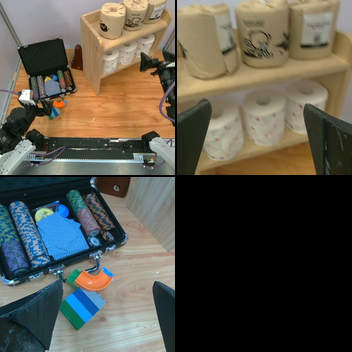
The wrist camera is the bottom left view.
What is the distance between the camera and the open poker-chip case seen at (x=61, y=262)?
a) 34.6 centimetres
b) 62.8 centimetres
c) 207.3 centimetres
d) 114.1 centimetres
a
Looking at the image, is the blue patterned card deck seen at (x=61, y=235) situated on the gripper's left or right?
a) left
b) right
a
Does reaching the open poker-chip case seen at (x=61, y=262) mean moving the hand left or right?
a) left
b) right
a
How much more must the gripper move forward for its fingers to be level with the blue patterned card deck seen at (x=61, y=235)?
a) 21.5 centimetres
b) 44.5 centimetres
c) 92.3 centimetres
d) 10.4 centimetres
a
